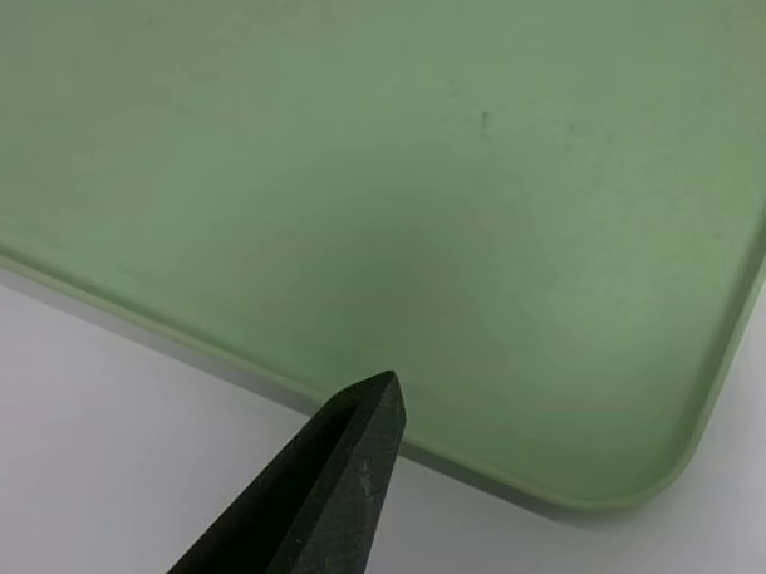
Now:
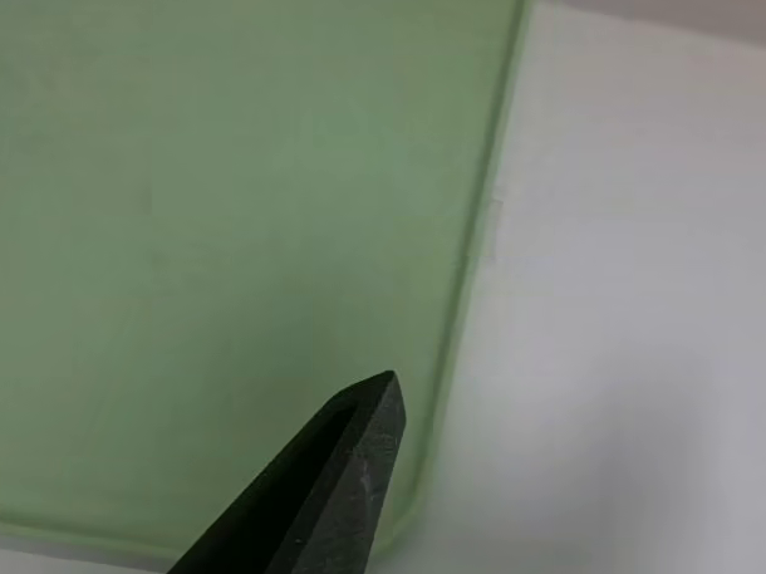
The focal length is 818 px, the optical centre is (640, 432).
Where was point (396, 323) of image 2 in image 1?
[687, 294]
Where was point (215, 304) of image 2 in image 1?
[530, 238]
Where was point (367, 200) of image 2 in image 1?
[682, 171]
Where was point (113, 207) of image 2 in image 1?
[458, 129]
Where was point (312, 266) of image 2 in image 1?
[621, 223]
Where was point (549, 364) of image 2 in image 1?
out of view
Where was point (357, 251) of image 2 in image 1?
[664, 218]
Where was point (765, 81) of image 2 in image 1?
out of view
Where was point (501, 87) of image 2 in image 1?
out of view
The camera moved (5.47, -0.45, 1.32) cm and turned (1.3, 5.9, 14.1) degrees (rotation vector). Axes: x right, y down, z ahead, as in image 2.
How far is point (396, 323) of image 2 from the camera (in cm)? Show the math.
Same point in image 1: (687, 294)
Lens distortion: small
With the camera's turn undone = (687, 294) rotated by (-1.3, -5.9, -14.1) degrees = (571, 316)
Disparity in x = 571 - 396 = 175 px
Pixels from centre = 571 - 640 = -69 px
Depth = (focal length * move right - pixels from centre * move ahead) / disparity = (818 * 5.47 - (-69) * 1.32) / 175 = (4474.46 - (-91.08)) / 175 = 4565.54 / 175 = 26.1 cm
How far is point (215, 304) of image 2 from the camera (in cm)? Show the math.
Same point in image 1: (530, 238)
Lens distortion: small
With the camera's turn undone = (530, 238) rotated by (-1.3, -5.9, -14.1) degrees = (401, 297)
Disparity in x = 401 - 215 = 186 px
Pixels from centre = 401 - 640 = -239 px
Depth = (focal length * move right - pixels from centre * move ahead) / disparity = (818 * 5.47 - (-239) * 1.32) / 186 = (4474.46 - (-315.48)) / 186 = 4789.94 / 186 = 25.8 cm
